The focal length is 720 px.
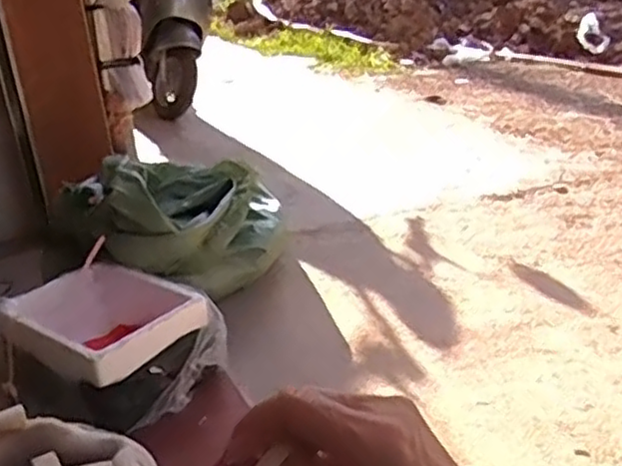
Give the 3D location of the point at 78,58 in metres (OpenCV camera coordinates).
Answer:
(-0.651, -0.488, 1.985)

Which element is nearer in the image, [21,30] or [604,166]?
[21,30]

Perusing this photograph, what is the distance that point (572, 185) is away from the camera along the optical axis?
2.459 metres

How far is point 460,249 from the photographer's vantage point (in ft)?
6.544

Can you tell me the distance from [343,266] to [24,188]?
90.2cm

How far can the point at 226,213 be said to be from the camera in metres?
1.593

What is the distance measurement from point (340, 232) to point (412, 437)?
177.3cm

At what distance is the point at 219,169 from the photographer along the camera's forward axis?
1.907 metres

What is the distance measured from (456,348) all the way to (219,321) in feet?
1.696

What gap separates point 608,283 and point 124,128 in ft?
4.604

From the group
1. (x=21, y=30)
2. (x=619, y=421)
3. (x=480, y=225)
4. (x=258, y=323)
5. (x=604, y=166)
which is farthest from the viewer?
(x=604, y=166)

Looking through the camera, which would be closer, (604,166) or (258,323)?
(258,323)

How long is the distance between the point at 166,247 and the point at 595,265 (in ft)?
3.698

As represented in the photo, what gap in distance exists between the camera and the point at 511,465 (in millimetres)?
1187

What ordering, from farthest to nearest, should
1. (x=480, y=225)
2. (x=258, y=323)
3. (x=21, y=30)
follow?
(x=480, y=225) > (x=21, y=30) > (x=258, y=323)

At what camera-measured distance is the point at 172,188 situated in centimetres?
178.2

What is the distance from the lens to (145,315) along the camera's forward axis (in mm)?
1493

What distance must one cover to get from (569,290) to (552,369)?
1.242ft

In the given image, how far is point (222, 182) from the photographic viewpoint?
173.7 cm

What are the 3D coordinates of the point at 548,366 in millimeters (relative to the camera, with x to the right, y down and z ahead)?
(474, 266, 1451)

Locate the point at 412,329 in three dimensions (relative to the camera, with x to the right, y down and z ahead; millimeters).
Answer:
(229, 217, 1628)

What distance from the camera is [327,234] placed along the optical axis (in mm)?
2059

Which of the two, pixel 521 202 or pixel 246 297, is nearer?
pixel 246 297
